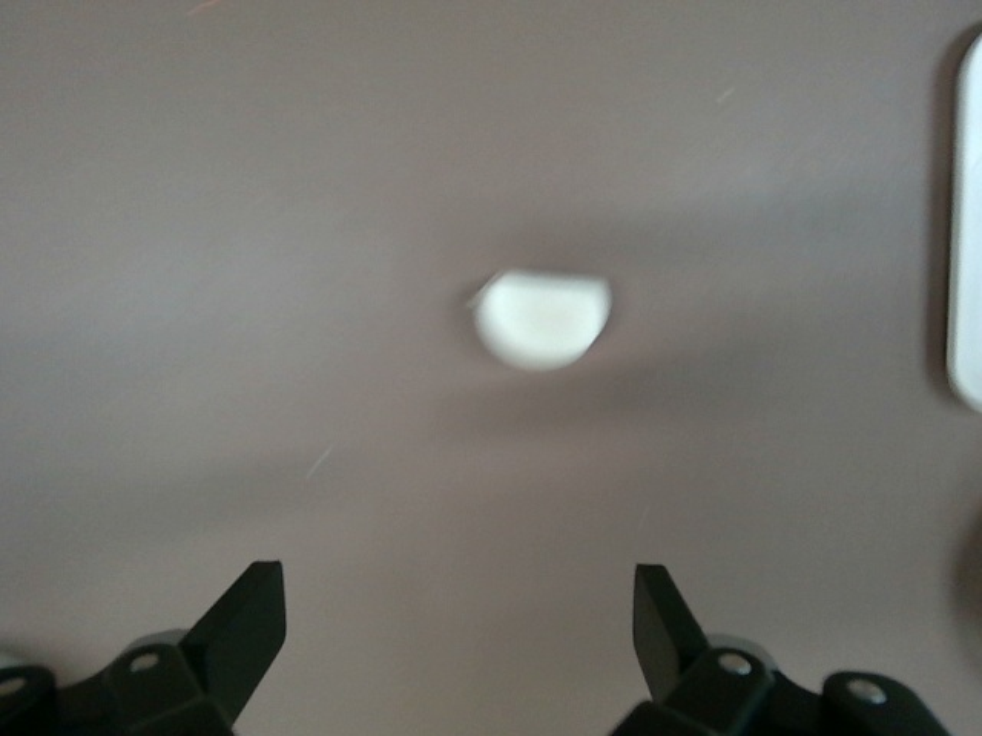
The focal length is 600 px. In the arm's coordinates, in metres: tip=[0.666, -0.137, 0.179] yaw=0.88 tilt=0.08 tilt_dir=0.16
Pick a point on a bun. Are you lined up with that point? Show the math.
Bun: pixel (539, 316)
Where the gripper would land: (459, 436)
Gap right in the picture ≈ 0.044 m
Gap up in the picture ≈ 0.070 m
Picture right, in the arm's axes = (cos(yaw), sin(yaw)) = (cos(0.88), sin(0.88)) = (0.637, 0.771)
Picture up, in the arm's axes = (-sin(yaw), cos(yaw)) = (-0.771, 0.637)
Move = gap right × picture right + gap up × picture up = 0.044 × (0.637, 0.771) + 0.070 × (-0.771, 0.637) = (-0.026, 0.079) m
New position = tip + move = (0.666, -0.137) + (-0.026, 0.079) = (0.640, -0.058) m
Distance to move = √((-0.026)² + 0.079²) = 0.083 m
Lined up (within 0.02 m)? 0.083 ≥ 0.02, so no
